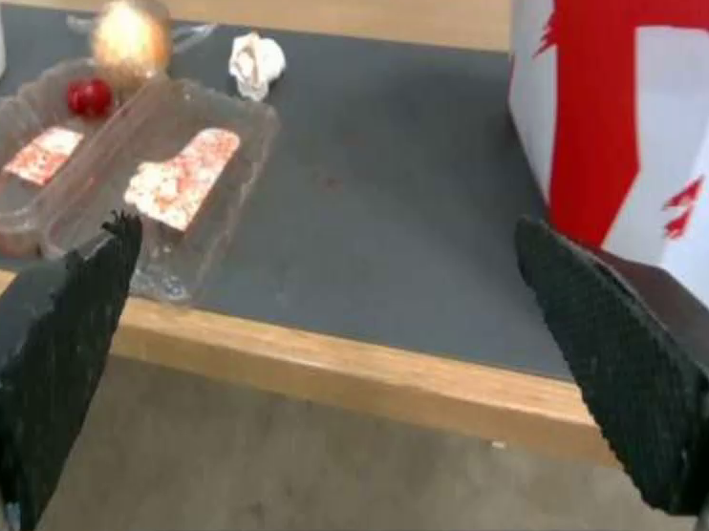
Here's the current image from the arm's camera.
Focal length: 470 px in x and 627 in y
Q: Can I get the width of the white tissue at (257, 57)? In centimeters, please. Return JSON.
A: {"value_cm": 5.4}
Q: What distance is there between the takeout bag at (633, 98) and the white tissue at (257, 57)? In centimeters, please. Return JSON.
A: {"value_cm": 32.0}
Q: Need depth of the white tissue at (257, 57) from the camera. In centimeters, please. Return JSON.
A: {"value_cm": 45.3}
